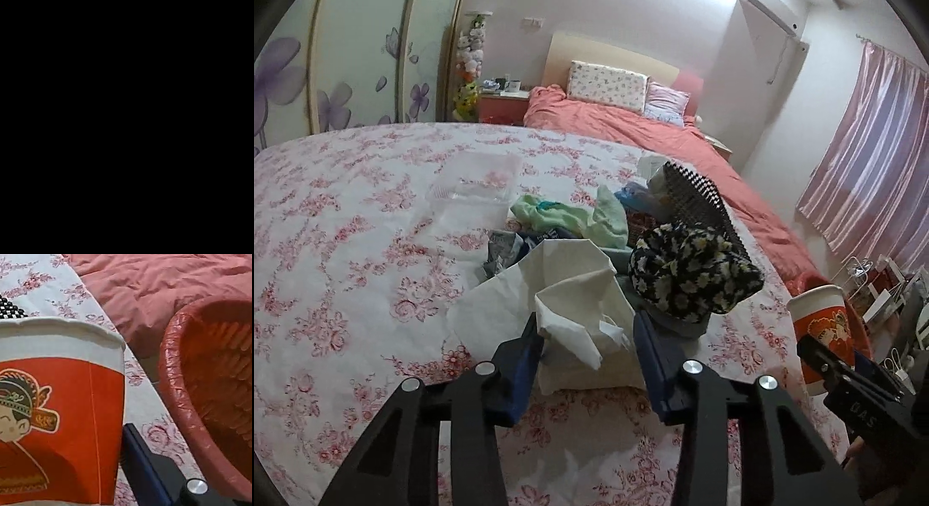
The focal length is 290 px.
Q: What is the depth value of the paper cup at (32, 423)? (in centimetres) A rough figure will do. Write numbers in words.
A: nine centimetres
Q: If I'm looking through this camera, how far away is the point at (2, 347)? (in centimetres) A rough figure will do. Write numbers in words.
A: nine centimetres
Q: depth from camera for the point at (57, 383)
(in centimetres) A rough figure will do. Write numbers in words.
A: ten centimetres
